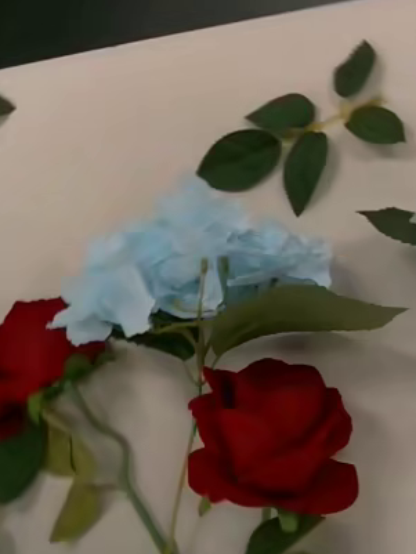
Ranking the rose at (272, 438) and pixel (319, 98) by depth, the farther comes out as pixel (319, 98).
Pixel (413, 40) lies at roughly 35.0 cm from the camera.
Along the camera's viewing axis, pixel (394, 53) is 35.4 cm out.
